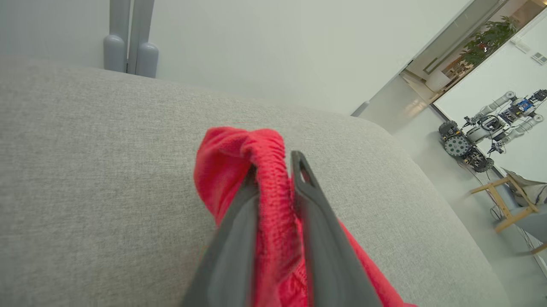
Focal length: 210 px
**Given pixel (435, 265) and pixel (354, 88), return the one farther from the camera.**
pixel (354, 88)

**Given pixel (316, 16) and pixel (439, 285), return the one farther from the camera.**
pixel (316, 16)

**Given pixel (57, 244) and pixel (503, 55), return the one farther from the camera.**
pixel (503, 55)

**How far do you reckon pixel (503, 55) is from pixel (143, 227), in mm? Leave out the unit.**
4390

